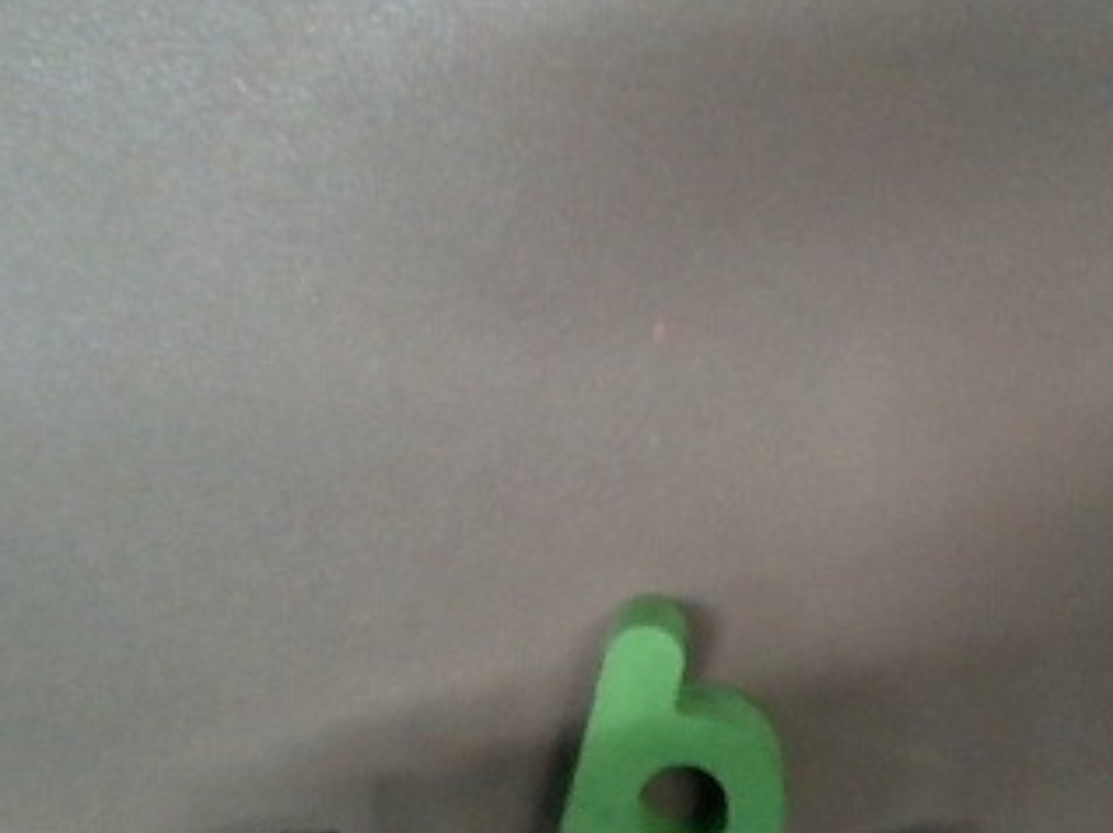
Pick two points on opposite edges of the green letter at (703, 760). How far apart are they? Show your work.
True size ≈ 2.3 cm
Edge pixels: (587, 728), (786, 784)
Size in pixels = √((786 - 587)² + (784 - 728)²) = 207 px
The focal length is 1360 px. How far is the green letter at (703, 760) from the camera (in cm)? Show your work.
Distance from the camera = focal length × true size / size in pixels = 1360 × 2.3 / 207 = 15.1 cm
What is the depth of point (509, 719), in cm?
15.7
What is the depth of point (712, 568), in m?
0.152
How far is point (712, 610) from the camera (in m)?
0.153
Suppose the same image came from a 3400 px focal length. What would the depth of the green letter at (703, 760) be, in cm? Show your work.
Distance from the camera = focal length × true size / size in pixels = 3400 × 2.3 / 207 = 37.8 cm
